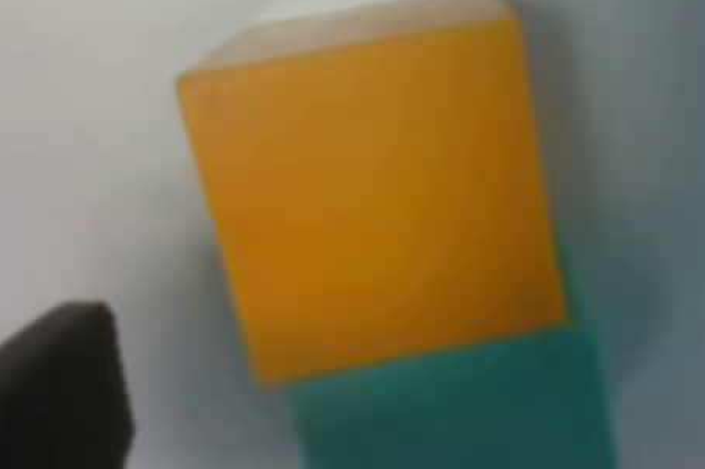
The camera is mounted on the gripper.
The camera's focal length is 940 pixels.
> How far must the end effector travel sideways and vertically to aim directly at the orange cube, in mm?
Correction is 17 mm left and 27 mm up.
